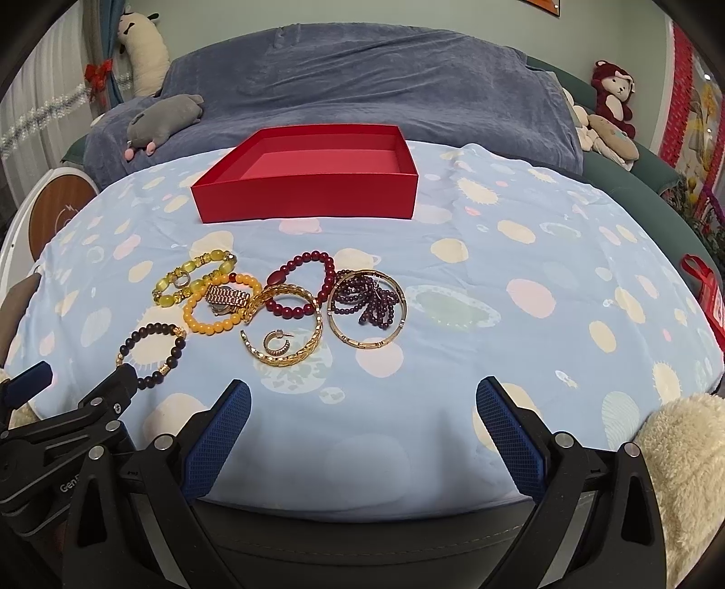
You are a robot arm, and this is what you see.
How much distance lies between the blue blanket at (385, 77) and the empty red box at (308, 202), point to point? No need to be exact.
120 cm.
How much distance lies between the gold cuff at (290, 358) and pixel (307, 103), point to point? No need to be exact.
126 cm.
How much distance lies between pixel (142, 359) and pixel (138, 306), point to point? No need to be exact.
6 cm.
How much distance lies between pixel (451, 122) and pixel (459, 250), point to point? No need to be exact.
93 cm.
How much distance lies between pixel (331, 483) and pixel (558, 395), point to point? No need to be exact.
15 cm.
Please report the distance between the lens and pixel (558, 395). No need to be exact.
15 cm.
